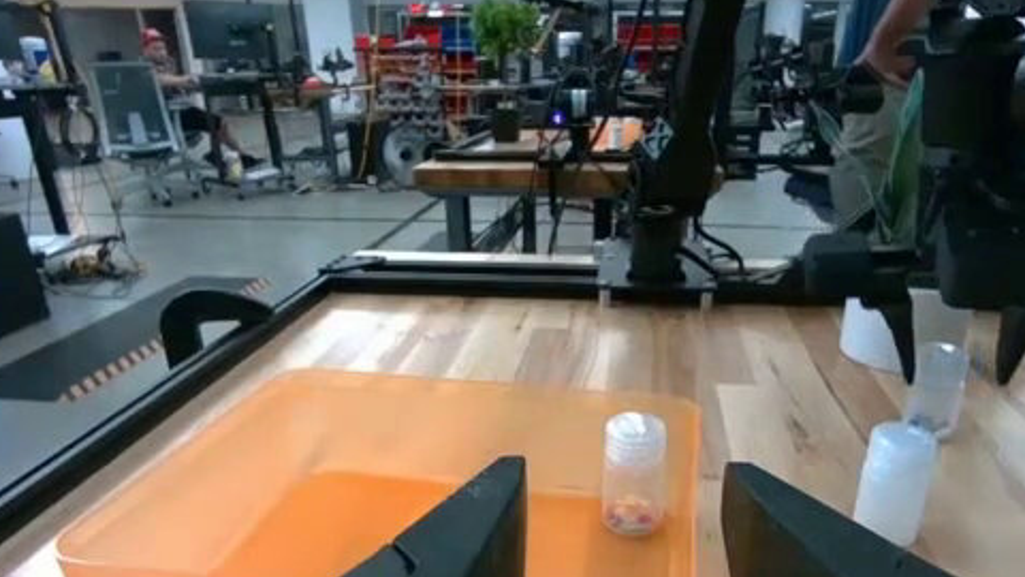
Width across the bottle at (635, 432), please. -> 3.2 centimeters.
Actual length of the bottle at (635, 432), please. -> 6.7 centimeters.
